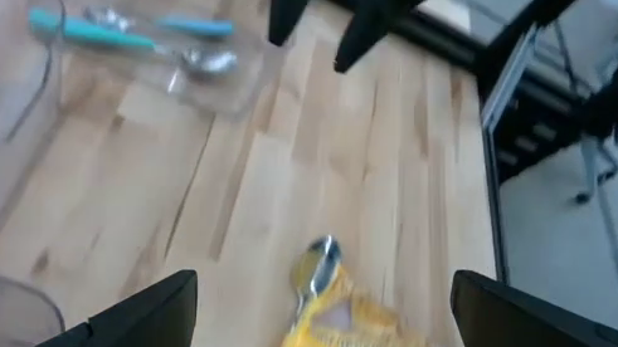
- In the wrist camera image, what side-to-side and up-down translation aligns the tool tip with the spoon at (204,62) in cm? Use signs: + is right and up.
= (-10.5, 6.1)
- Give the along-axis distance from the fingertip plane to the spoon at (204,62). Use cm.
= 37.7
